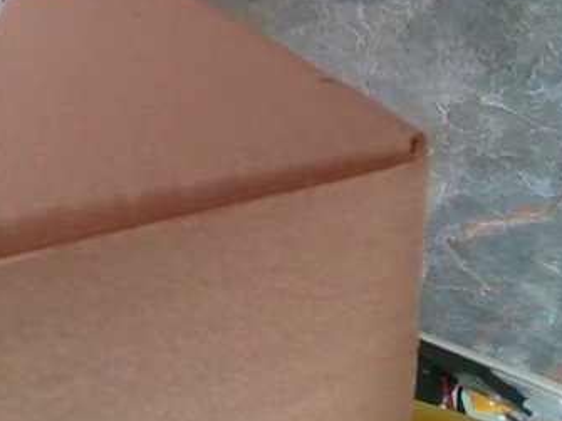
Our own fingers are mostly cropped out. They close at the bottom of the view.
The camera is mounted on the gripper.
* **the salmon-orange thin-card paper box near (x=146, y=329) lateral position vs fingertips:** 6 mm left
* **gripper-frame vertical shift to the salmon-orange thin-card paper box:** 37 mm up
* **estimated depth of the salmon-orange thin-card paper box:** 53 mm
